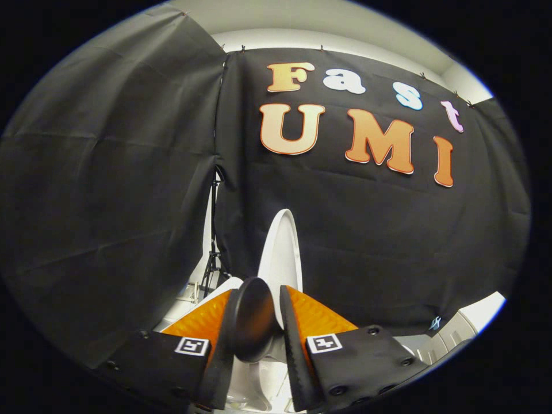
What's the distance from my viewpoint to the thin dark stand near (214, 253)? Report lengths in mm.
approx. 1054 mm

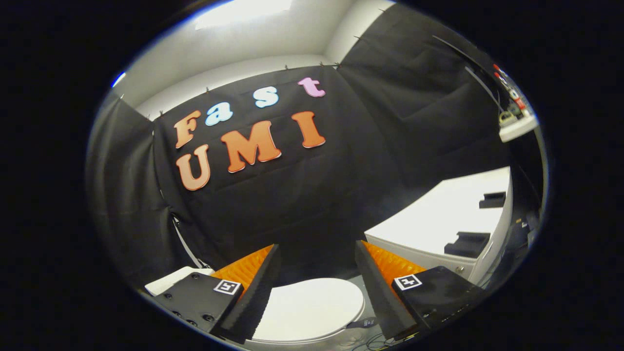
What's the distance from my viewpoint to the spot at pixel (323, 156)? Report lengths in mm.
approx. 1043 mm

